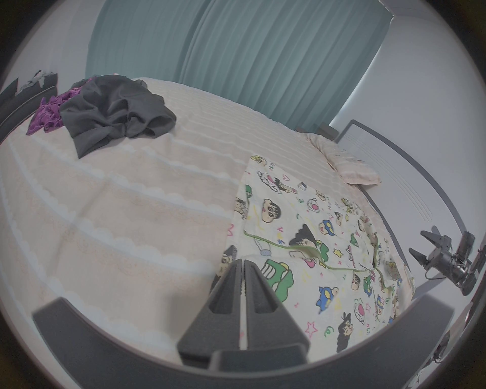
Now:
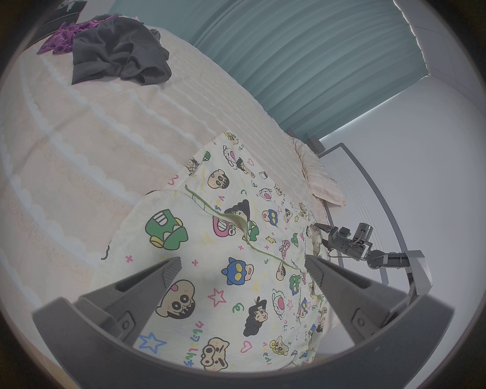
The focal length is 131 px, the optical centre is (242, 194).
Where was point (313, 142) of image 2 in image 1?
[324, 130]
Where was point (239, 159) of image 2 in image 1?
[276, 179]
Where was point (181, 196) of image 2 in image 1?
[245, 244]
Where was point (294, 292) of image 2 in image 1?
[369, 294]
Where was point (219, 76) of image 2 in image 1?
[216, 102]
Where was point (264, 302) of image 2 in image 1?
[349, 315]
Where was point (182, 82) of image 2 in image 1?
[189, 121]
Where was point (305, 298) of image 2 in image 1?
[378, 295]
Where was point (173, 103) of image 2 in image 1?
[192, 146]
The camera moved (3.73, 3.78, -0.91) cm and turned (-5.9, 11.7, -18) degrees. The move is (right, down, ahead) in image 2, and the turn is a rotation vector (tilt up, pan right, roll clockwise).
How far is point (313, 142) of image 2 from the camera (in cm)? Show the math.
Same point in image 1: (324, 130)
Lens distortion: too large to triangulate
Estimated depth ≈ 137.9 cm
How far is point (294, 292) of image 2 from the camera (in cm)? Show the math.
Same point in image 1: (369, 294)
Lens distortion: too large to triangulate
Estimated depth ≈ 24.1 cm
